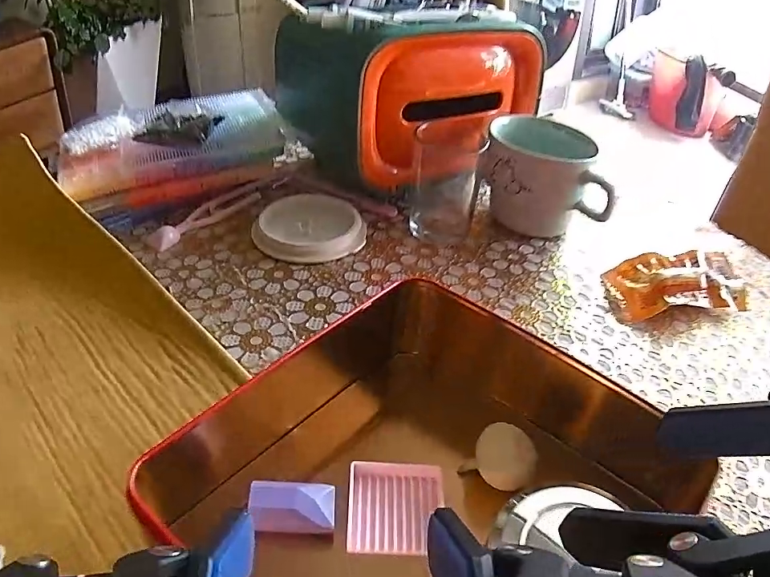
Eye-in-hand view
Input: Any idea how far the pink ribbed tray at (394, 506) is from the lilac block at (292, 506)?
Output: 5cm
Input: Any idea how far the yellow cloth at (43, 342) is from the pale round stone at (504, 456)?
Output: 29cm
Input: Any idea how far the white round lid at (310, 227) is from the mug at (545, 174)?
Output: 17cm
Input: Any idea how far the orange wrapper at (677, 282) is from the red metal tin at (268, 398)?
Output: 30cm
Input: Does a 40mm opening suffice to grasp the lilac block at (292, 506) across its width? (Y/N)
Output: Y
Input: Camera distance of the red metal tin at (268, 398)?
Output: 26cm
